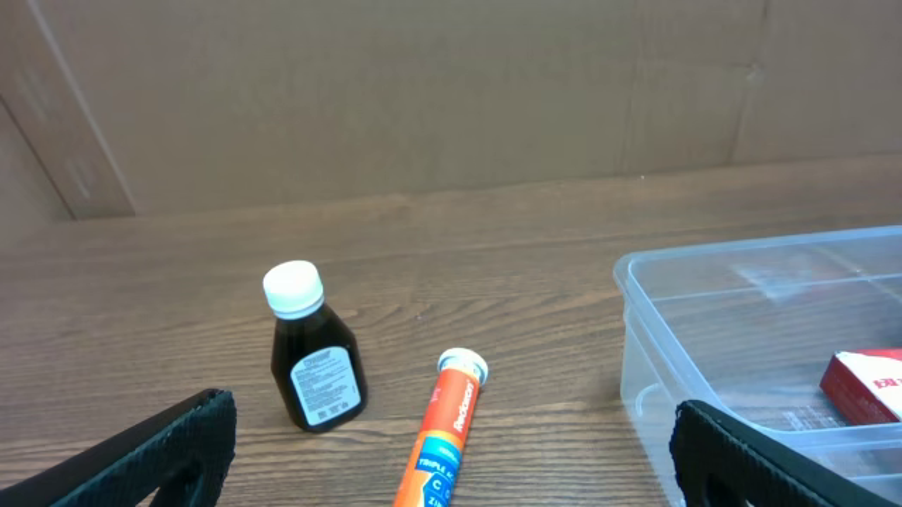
TCP correction for the orange tube at x=433, y=464 (centimeters): 1 to the left and 13 down
fingertips to the dark bottle at x=317, y=368 (centimeters): 19
fingertip-to-white cap at x=292, y=286 distance (centimeters): 18
forward distance from the fingertips along the gripper's axis to the orange tube at x=433, y=464 (centimeters): 9
